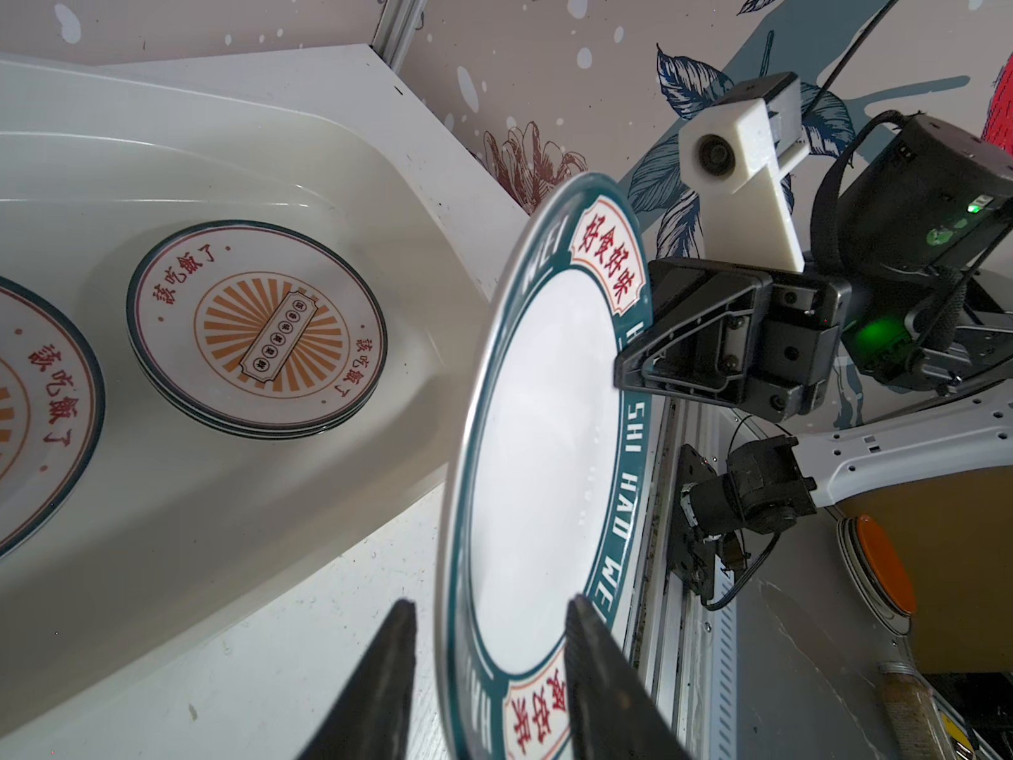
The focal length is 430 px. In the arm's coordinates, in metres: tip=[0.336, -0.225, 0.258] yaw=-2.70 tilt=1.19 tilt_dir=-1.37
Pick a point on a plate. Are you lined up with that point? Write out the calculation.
Plate: at (545, 486)
Going straight down, the gripper lands at: (466, 624)
Offset right in the picture ≈ 0.039 m
Offset up in the picture ≈ 0.045 m
Picture right, in the arm's axes = (cos(yaw), sin(yaw)) = (cos(-2.70), sin(-2.70)) = (-0.904, -0.427)
Picture up, in the arm's axes = (-sin(yaw), cos(yaw)) = (0.427, -0.904)
Move = offset right × picture right + offset up × picture up = 0.039 × (-0.904, -0.427) + 0.045 × (0.427, -0.904) = (-0.016, -0.057) m
Goal = tip + move = (0.336, -0.225) + (-0.016, -0.057) = (0.320, -0.282) m
Distance to move = √((-0.016)² + (-0.057)²) = 0.059 m
Lined up (within 0.02 m)? 0.059 ≥ 0.02, so no
